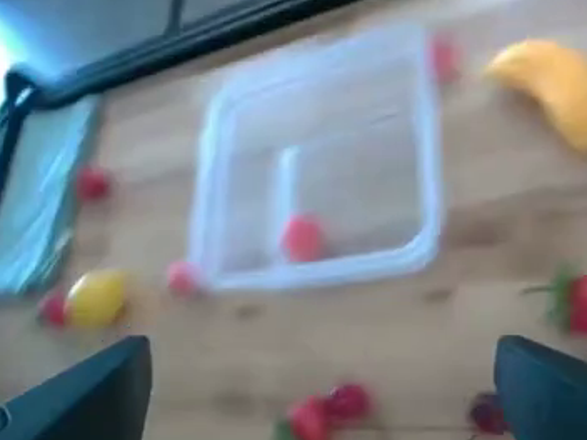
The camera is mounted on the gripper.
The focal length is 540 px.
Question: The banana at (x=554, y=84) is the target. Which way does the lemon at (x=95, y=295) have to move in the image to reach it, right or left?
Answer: right

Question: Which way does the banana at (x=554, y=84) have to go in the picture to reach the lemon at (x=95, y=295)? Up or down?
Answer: down

